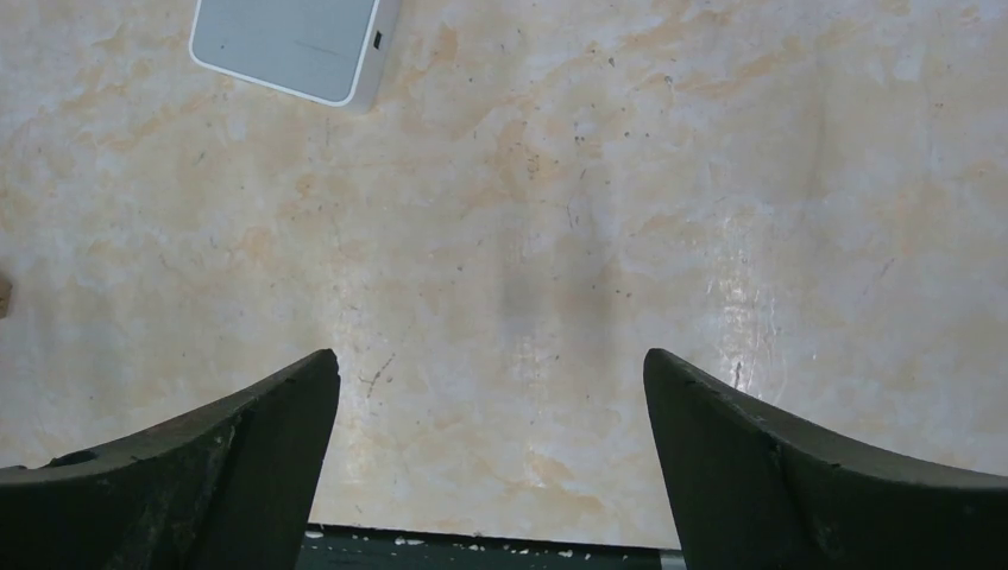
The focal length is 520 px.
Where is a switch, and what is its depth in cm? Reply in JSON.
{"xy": [291, 42], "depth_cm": 26.7}
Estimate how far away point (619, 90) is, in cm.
25.9
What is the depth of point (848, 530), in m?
0.06
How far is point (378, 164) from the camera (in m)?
0.29
